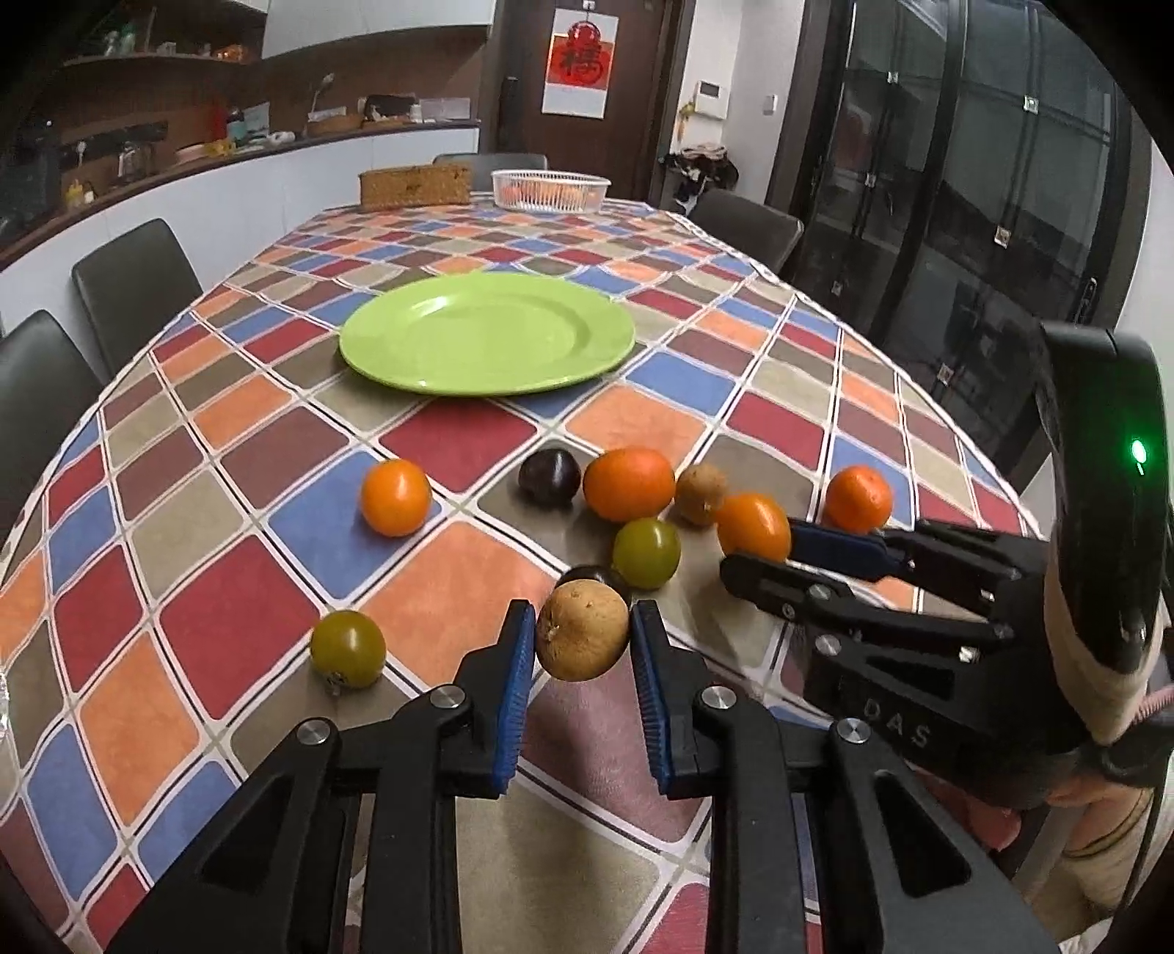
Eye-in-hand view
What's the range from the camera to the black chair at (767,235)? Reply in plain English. The camera sees the black chair at (767,235) at a depth of 66.0 cm.
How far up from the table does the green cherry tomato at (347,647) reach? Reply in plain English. In this pose, the height of the green cherry tomato at (347,647) is 2.4 cm.
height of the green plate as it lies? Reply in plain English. In this pose, the height of the green plate is 1.8 cm.
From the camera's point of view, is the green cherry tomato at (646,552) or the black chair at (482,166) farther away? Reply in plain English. Checking the black chair at (482,166) against the green cherry tomato at (646,552), the farther from the camera turns out to be the black chair.
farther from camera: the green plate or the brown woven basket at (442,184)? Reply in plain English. Ranking the green plate and the brown woven basket at (442,184) by depth, the farther comes out as the brown woven basket.
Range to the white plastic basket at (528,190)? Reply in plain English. The white plastic basket at (528,190) lies at roughly 75.8 cm from the camera.
